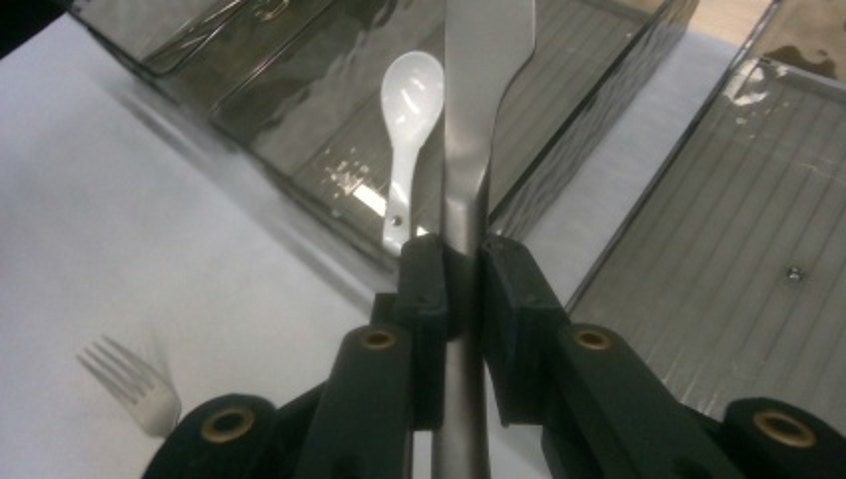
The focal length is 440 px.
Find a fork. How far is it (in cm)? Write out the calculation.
Pixel: (130, 380)
Opposite edges: (118, 399), (151, 368)
Size in the image = sqrt((151 - 118)^2 + (399 - 368)^2) = 45 px
Real size ≈ 2.4 cm
Depth = focal length * real size / size in the image = 440 * 2.4 / 45 = 23.5 cm
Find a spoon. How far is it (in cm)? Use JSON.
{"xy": [412, 82], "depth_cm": 27.8}
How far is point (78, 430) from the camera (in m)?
0.24
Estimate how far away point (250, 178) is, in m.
0.29
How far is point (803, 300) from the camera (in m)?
0.21
